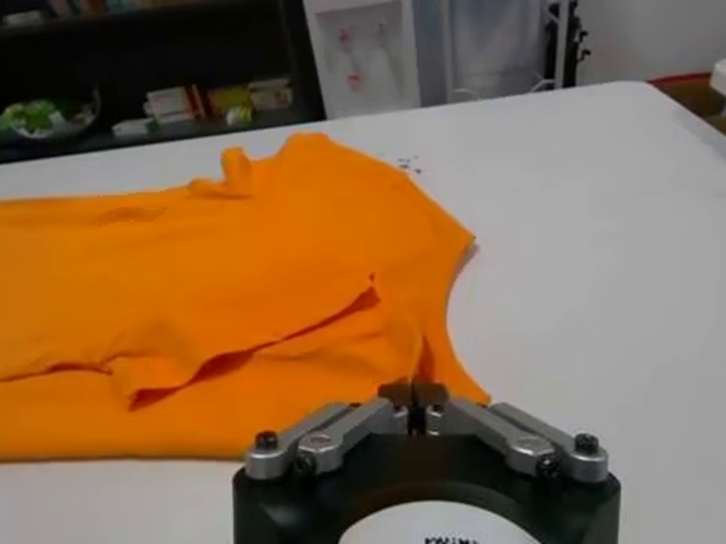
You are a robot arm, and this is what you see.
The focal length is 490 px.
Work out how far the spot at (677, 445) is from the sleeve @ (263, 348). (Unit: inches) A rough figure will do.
8 in
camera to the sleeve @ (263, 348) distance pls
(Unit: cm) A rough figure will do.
28 cm
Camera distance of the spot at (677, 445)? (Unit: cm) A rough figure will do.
20 cm
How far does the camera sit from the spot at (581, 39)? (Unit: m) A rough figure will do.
1.55 m
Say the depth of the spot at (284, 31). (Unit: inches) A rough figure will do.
57 in
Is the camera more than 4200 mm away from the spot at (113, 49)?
no
